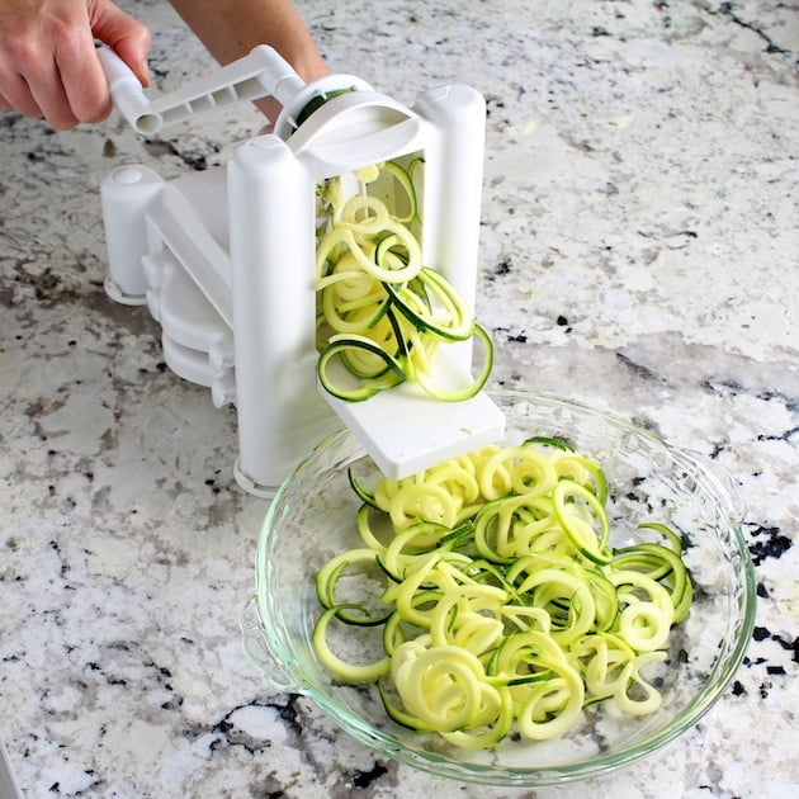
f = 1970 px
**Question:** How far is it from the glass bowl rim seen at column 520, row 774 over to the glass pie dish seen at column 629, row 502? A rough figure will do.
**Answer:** About 22 cm

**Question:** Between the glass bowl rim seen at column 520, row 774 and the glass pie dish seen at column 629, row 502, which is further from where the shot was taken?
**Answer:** The glass pie dish

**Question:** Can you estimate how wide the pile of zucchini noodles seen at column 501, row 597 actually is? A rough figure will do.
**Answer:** About 19 cm

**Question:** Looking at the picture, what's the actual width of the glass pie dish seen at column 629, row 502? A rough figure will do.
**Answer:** About 27 cm

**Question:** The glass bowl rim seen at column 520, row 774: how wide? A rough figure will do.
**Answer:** About 24 cm

